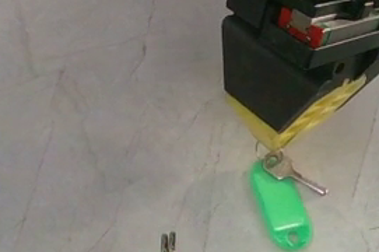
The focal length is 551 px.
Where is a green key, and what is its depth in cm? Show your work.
Location: (281, 212)
Edges: (262, 160), (298, 250)
Size in pixels = sqrt((298 - 262)**2 + (250 - 160)**2) = 97 px
True size ~ 4.8 cm
Depth = focal length * true size / size in pixels = 551 * 4.8 / 97 = 27.3 cm
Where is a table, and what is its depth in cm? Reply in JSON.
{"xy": [3, 100], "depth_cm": 34.3}
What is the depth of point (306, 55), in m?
0.20
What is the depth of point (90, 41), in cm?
35.8
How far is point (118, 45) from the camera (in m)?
0.35
